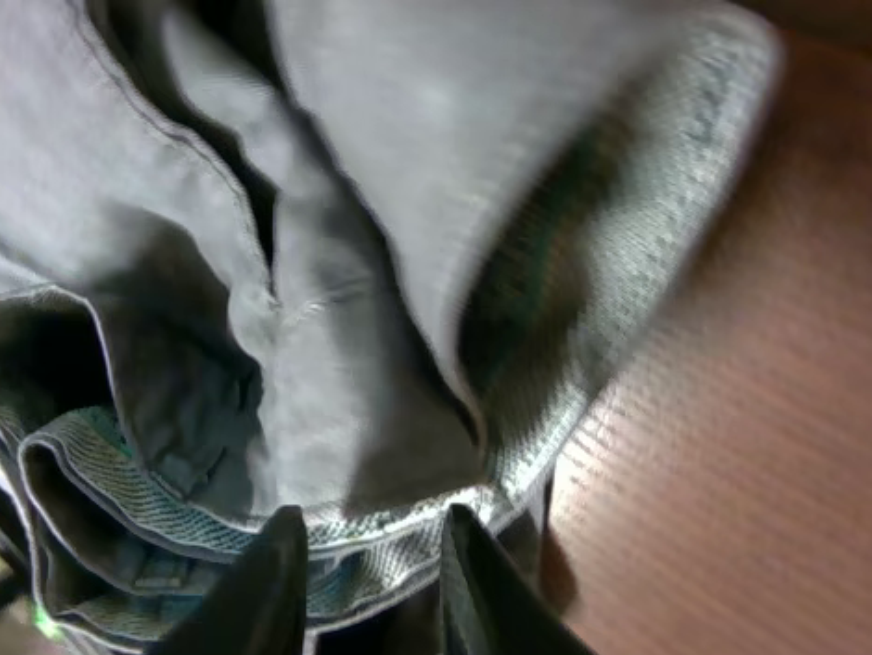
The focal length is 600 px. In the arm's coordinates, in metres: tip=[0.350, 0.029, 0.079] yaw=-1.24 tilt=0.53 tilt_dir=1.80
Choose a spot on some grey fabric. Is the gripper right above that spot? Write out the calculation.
Grey fabric: at (349, 370)
Where the gripper would land: (442, 471)
Gap right in the picture ≈ -0.019 m
Gap up in the picture ≈ 0.018 m
Picture right, in the arm's axes = (cos(yaw), sin(yaw)) = (cos(-1.24), sin(-1.24)) = (0.325, -0.946)
Picture up, in the arm's axes = (-sin(yaw), cos(yaw)) = (0.946, 0.325)
Move = gap right × picture right + gap up × picture up = -0.019 × (0.325, -0.946) + 0.018 × (0.946, 0.325) = (0.011, 0.024) m
Goal = tip + move = (0.350, 0.029) + (0.011, 0.024) = (0.361, 0.053) m
Distance to move = √(0.011² + 0.024²) = 0.026 m
Lined up (within 0.02 m)? 0.026 ≥ 0.02, so no
